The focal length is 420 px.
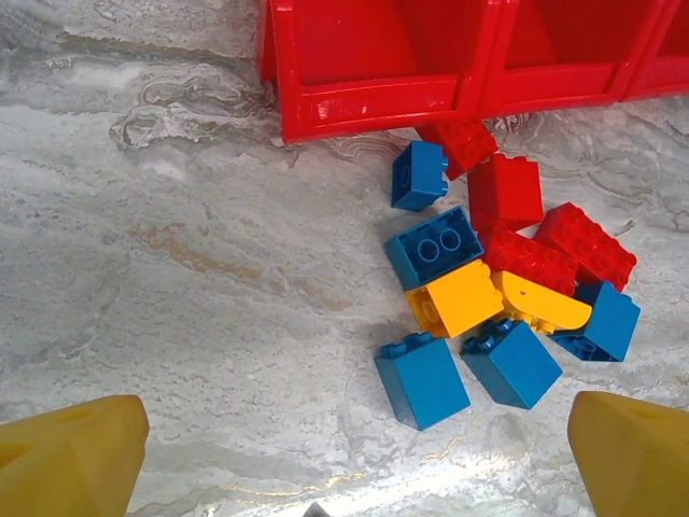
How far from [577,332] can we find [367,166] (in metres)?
0.163

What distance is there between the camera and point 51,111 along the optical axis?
0.733 ft

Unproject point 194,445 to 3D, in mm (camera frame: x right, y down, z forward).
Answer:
(-78, 93, 210)

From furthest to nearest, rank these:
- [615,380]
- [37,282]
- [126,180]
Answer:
[615,380], [126,180], [37,282]

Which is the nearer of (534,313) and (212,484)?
(212,484)

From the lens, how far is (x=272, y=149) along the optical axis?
0.252 m

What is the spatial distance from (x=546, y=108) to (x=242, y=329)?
0.777ft

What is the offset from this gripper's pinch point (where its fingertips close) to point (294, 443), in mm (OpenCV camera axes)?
(-31, 63, 130)

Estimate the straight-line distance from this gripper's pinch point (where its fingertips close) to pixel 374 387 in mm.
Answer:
152

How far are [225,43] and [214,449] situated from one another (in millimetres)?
233

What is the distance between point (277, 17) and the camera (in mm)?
187

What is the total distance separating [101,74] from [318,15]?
0.452 feet

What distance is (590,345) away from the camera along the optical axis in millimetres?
263

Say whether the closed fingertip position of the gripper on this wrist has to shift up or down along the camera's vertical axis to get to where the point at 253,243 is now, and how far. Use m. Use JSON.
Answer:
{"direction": "up", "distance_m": 0.044}

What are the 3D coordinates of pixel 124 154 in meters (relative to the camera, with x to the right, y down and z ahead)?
(-0.123, -0.057, 0.229)

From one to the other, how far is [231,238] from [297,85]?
89 millimetres

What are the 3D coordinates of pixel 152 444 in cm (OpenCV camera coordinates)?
(-9.7, 9.1, 20.6)

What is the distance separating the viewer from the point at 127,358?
210 millimetres

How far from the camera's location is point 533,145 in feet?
1.000

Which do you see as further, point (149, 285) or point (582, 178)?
point (582, 178)

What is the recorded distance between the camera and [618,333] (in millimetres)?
254

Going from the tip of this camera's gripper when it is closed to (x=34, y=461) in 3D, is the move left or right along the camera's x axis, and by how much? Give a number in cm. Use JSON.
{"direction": "left", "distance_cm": 4.9}

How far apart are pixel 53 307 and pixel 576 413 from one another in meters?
0.227

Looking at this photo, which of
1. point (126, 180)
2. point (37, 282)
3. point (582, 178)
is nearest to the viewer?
point (37, 282)

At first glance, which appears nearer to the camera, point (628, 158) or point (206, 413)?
point (206, 413)

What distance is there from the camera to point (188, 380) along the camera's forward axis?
21.6 cm

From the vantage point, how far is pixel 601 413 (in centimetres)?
8.1
